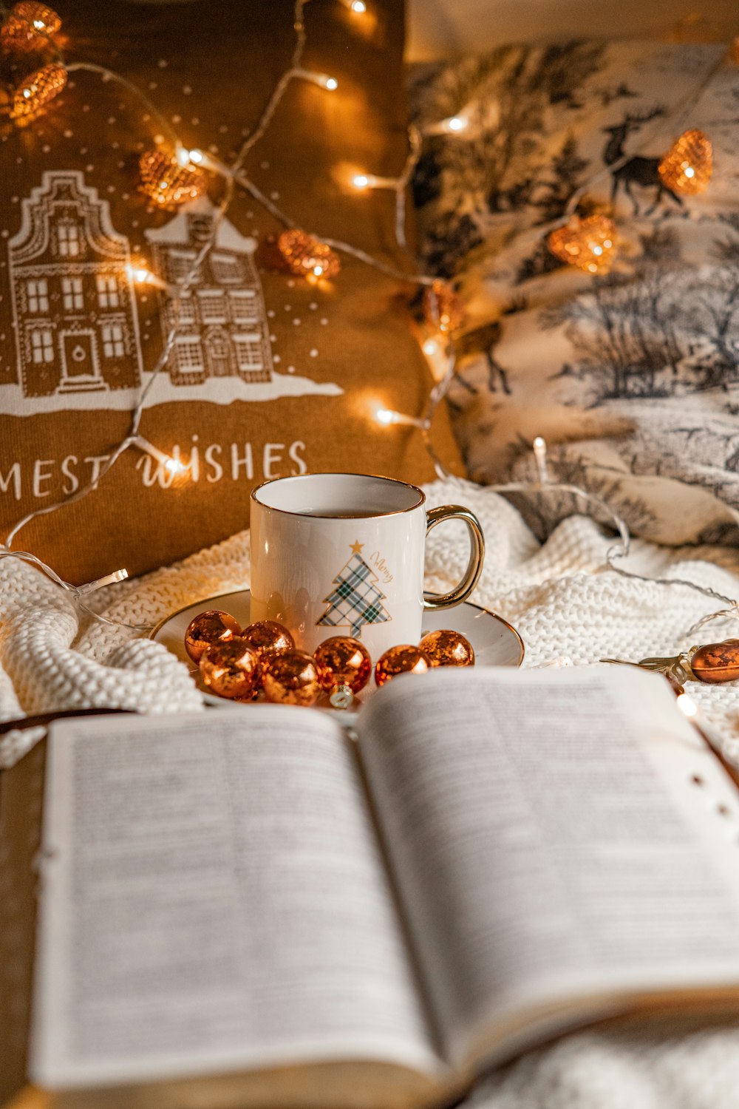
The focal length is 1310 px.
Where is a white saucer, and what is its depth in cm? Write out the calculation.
Location: (459, 619)
Edges: (150, 636), (522, 642)
Apparent span = sqrt((522 - 150)**2 + (642 - 636)**2) = 372 px
True span ~ 19.4 cm
Depth = focal length * true span / apparent span = 1310 * 19.4 / 372 = 68.3 cm
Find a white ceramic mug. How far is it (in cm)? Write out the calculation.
Location: (348, 558)
Edges: (253, 547), (479, 571)
Apparent span = sqrt((479 - 253)**2 + (571 - 547)**2) = 227 px
True span ~ 11.1 cm
Depth = focal length * true span / apparent span = 1310 * 11.1 / 227 = 64.1 cm
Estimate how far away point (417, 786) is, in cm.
52.0
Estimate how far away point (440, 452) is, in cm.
83.1
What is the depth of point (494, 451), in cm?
84.3
